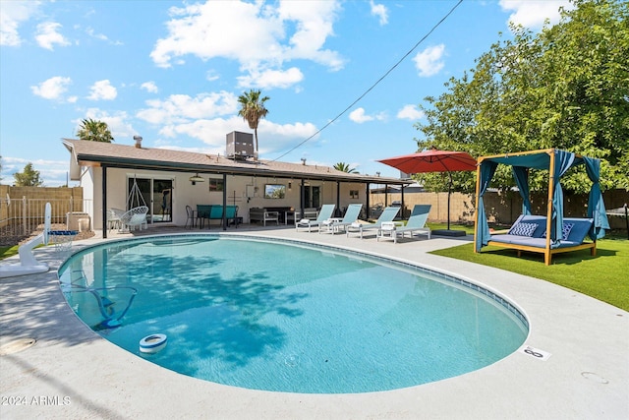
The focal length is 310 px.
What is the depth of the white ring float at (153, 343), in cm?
334.4
